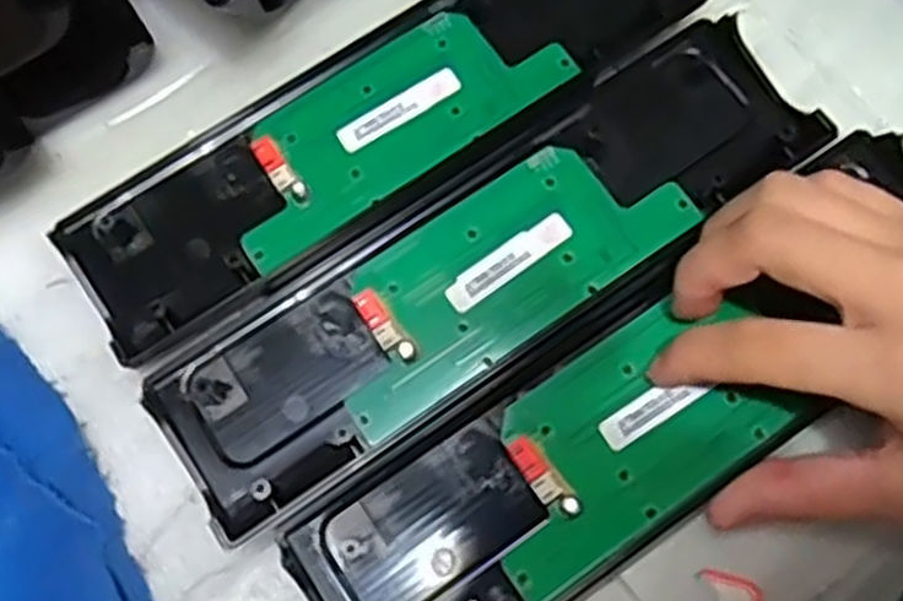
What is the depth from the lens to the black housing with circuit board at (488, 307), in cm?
33.2
